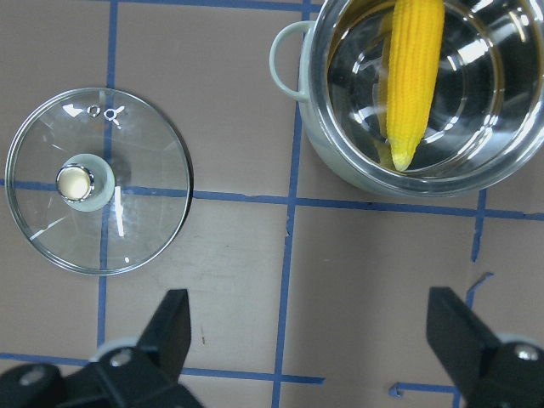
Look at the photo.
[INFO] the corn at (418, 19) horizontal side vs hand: Right
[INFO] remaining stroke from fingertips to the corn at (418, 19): 27.9 centimeters
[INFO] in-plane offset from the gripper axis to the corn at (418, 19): Right: 12.1 centimeters, up: 16.9 centimeters
